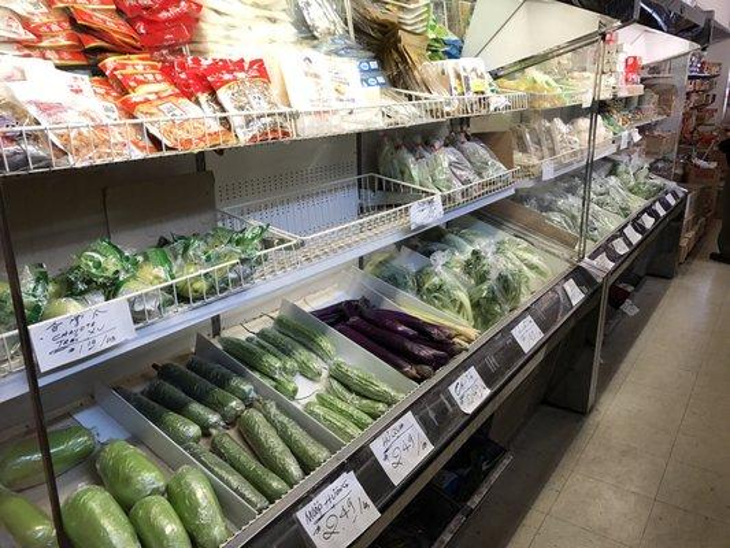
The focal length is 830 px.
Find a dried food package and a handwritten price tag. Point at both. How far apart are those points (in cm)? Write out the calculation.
Dried food package: at (74, 123), depth ≈ 127.9 cm
Handwritten price tag: at (81, 334), depth ≈ 128.4 cm
Difference across the image ≈ 32.5 cm
Depth difference = 128.4 - 127.9 = 0.5 cm
Distance = sqrt(difference across the image^2 + depth difference^2) = sqrt(32.5^2 + 0.5^2) = 32.5 cm
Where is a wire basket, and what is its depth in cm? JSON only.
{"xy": [338, 213], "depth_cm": 231.8}
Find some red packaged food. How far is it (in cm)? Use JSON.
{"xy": [175, 121], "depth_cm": 142.9}
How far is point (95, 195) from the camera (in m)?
1.656
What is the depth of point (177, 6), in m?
1.578
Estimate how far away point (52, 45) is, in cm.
144.3
